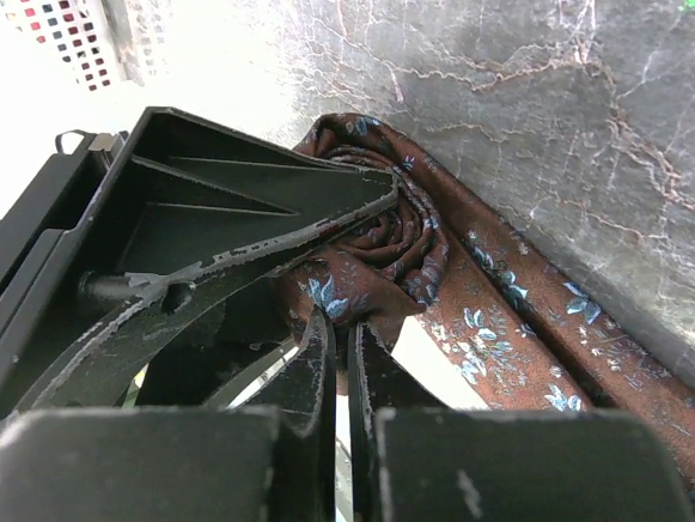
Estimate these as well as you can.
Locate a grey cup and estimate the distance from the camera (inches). I can't spot any grey cup.
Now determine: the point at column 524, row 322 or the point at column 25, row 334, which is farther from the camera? The point at column 524, row 322
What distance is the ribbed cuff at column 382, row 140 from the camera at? I'd need a view that shows the ribbed cuff, and this one doesn't.
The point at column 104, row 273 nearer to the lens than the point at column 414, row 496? No
